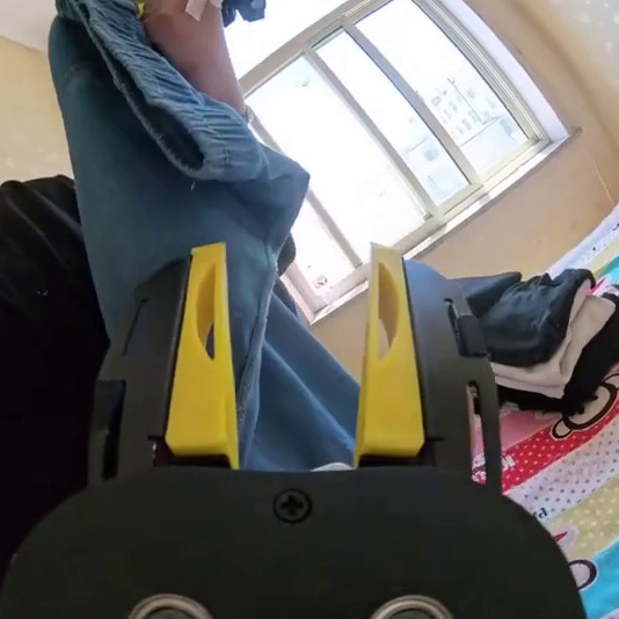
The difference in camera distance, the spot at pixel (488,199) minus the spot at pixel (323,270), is -0.42 meters.
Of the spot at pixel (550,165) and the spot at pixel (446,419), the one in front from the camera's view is the spot at pixel (446,419).
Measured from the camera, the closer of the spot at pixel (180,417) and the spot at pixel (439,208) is the spot at pixel (180,417).
